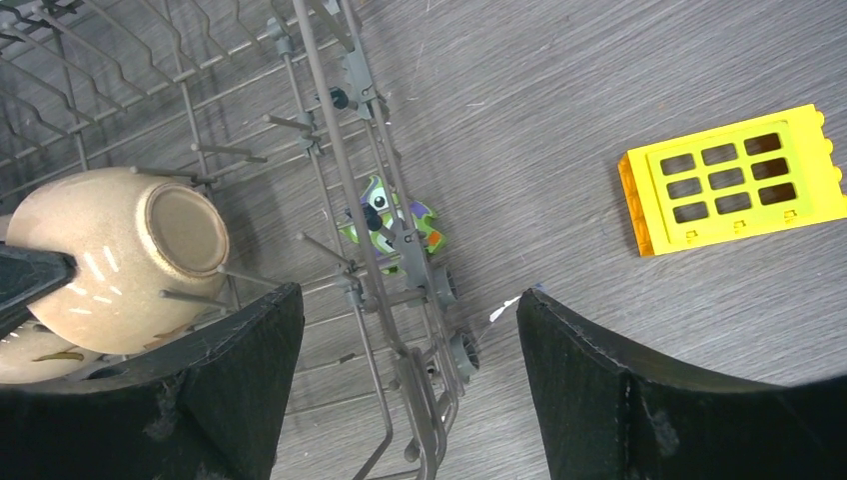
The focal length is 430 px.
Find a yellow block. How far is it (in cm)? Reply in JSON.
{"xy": [724, 184], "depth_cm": 23.9}
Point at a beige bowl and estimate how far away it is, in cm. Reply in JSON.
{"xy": [139, 229], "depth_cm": 23.6}
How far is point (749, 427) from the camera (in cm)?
4.9
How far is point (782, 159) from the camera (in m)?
0.233
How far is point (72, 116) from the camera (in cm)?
39.8
